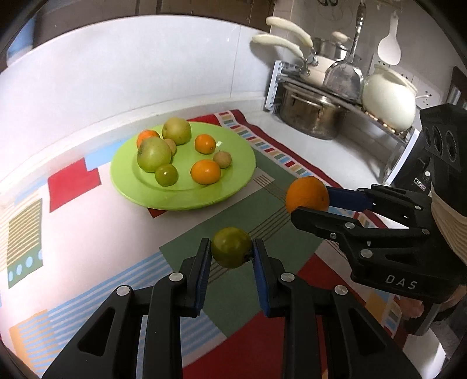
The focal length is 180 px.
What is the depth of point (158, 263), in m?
0.158
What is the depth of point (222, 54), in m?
0.304
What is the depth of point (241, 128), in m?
0.370
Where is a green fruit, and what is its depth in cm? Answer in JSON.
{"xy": [231, 248], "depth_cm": 10.9}
